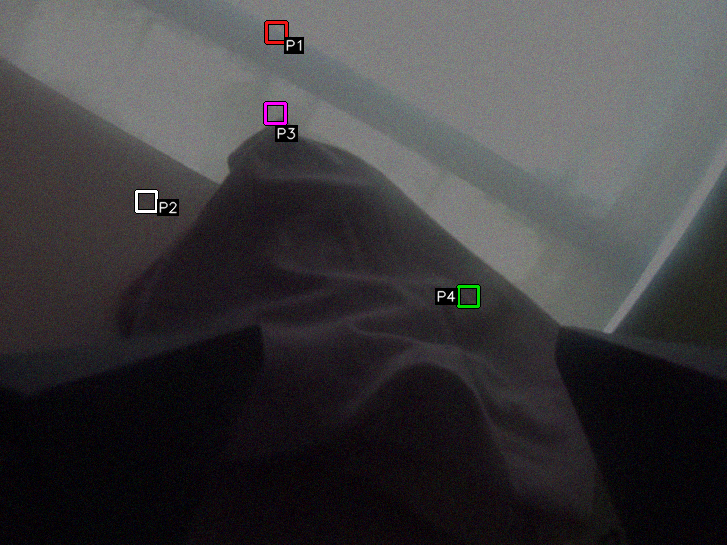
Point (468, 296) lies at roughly 30.3 centimetres from the camera.
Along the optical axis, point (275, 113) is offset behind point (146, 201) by 27.6 centimetres.
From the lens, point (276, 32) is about 64.8 centimetres away.
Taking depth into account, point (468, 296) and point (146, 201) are 31.0 centimetres apart.
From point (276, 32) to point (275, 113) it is 12.5 centimetres.
